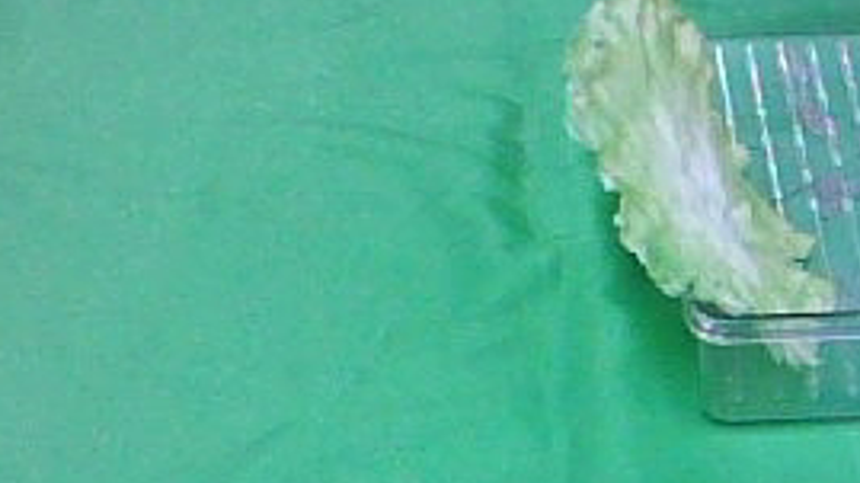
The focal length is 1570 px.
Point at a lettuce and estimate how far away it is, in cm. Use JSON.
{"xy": [695, 222], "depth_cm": 42.4}
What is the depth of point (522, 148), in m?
0.528
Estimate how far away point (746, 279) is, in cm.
43.1
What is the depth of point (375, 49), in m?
0.564
